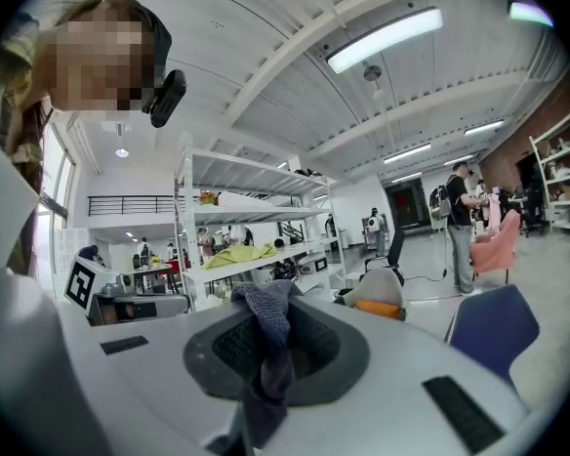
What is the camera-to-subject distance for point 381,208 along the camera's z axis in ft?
15.770

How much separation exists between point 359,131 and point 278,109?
155.5 cm

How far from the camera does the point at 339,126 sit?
229.7 cm

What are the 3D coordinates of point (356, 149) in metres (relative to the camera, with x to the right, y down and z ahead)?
(1.795, -1.917, 3.203)

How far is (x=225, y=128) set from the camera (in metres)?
1.615

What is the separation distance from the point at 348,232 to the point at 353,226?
13.42 inches

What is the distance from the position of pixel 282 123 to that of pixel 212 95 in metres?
1.159

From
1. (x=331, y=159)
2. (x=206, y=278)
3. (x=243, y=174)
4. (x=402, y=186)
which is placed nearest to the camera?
(x=206, y=278)

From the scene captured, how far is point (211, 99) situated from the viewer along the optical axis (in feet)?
4.327

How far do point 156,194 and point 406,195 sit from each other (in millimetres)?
10411

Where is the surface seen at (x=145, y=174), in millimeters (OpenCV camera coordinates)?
(-6060, -2314, 4687)

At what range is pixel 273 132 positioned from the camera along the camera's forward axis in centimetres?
225.3

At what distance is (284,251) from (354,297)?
0.731m

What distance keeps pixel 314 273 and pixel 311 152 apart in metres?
2.524

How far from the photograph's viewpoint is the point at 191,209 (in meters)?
0.806

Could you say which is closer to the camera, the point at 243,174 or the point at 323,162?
the point at 243,174

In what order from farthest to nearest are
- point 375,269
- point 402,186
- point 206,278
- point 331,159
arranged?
point 402,186 > point 331,159 > point 375,269 > point 206,278

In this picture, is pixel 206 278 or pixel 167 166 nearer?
pixel 206 278

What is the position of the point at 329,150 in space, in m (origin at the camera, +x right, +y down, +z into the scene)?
(0.927, -1.582, 2.768)

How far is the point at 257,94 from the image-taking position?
49.19 inches

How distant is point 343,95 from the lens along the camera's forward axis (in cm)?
157.3

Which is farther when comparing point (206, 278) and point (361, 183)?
point (361, 183)

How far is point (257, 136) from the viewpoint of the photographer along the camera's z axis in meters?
2.000
